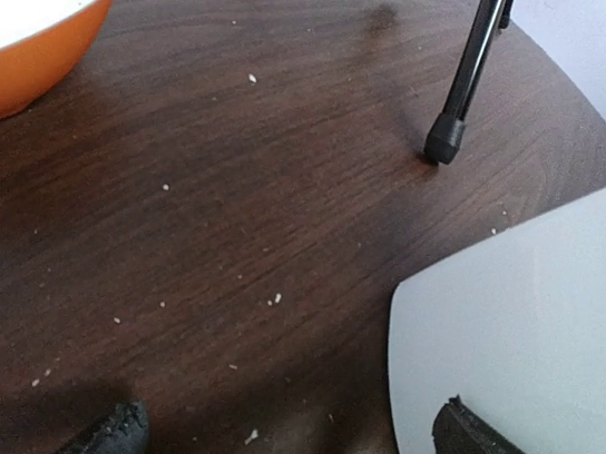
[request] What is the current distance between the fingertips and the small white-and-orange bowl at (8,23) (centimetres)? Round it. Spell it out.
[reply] twenty-one centimetres
